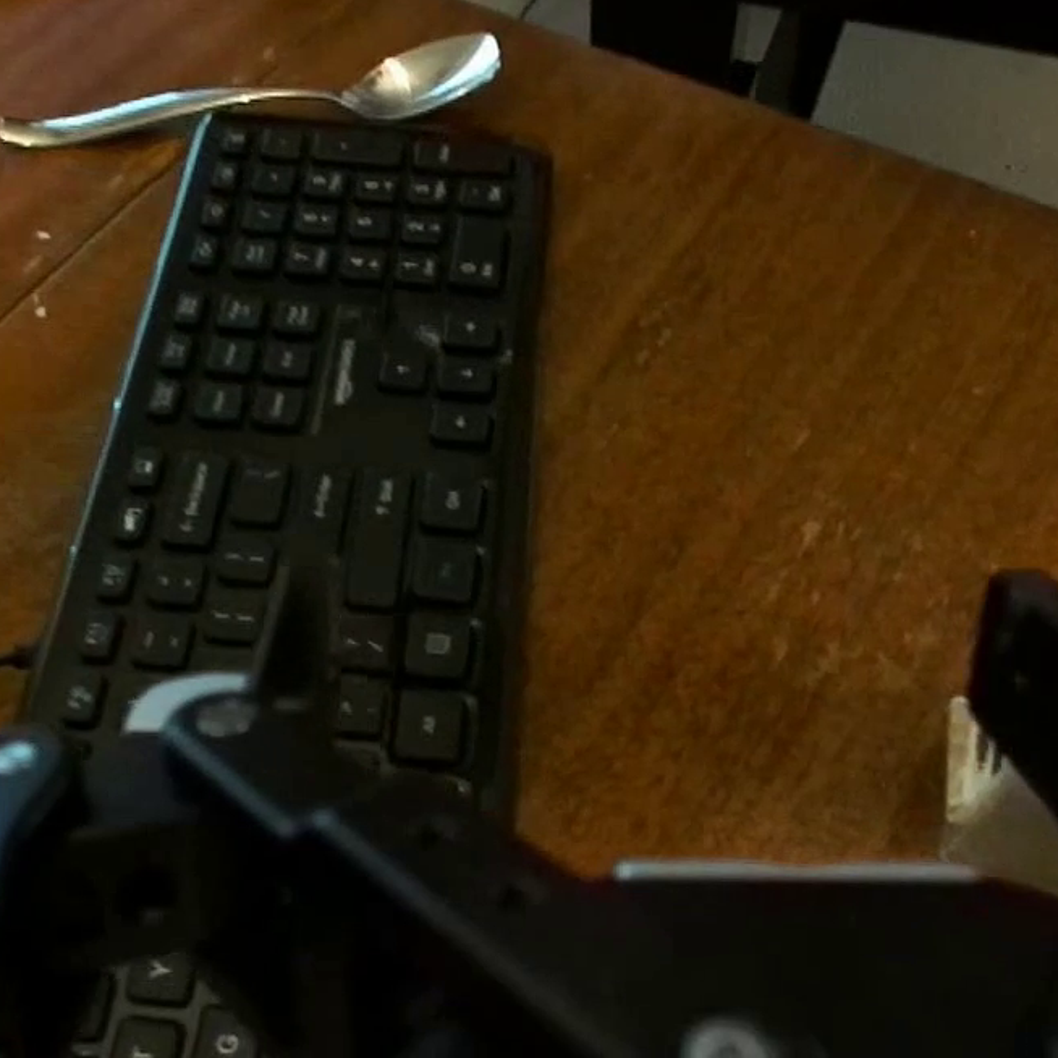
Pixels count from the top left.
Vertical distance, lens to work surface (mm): 319
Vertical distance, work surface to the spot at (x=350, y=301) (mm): 18
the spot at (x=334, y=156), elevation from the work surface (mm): 22
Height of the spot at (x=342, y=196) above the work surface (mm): 21
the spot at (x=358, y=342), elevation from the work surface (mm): 18
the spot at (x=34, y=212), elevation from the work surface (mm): 0
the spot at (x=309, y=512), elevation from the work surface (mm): 21
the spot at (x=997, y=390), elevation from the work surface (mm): 0
